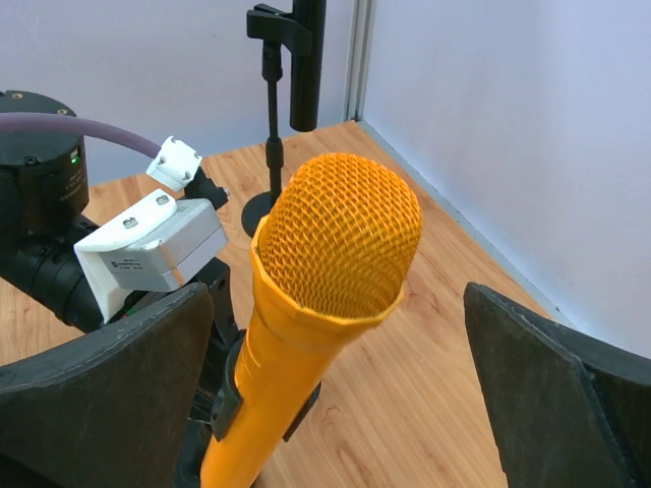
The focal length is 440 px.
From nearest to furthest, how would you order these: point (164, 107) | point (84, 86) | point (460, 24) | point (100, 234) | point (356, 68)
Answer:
point (100, 234), point (460, 24), point (84, 86), point (164, 107), point (356, 68)

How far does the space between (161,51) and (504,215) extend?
1.936 feet

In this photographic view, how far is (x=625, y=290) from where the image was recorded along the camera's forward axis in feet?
1.683

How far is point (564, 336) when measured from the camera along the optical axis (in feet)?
0.306

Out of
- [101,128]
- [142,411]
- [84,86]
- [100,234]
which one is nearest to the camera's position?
[142,411]

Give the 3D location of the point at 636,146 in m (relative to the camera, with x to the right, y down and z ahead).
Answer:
(0.335, -0.104, 0.452)

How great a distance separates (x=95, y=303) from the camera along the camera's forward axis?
0.801ft

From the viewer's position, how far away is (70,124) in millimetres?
211

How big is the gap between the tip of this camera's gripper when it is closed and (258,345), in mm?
29

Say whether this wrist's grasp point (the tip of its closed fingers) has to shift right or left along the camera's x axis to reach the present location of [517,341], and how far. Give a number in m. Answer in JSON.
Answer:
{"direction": "right", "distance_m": 0.046}

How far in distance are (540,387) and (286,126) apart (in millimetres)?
856

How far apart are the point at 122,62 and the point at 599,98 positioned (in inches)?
25.94

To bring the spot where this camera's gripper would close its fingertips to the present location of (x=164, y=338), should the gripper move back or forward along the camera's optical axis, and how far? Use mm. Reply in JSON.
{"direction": "back", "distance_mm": 42}

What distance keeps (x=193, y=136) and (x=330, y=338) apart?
766mm

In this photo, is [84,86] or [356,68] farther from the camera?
[356,68]

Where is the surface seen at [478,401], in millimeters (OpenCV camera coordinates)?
(181, 186, 508)

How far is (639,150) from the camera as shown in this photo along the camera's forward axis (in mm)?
450

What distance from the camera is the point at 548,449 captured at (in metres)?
0.088

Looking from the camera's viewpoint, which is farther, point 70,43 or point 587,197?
point 70,43

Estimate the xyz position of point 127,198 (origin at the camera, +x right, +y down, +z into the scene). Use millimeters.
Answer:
(-317, -73, 712)

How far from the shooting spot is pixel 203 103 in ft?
2.565

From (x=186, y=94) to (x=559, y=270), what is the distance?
657 millimetres

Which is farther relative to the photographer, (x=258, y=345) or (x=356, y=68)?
(x=356, y=68)

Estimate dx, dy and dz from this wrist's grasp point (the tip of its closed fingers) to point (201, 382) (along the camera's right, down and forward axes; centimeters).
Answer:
(-7.0, 6.2, 10.1)

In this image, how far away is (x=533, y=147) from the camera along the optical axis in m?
0.571

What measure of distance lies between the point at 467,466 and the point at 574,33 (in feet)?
1.615

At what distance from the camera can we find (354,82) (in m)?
0.887
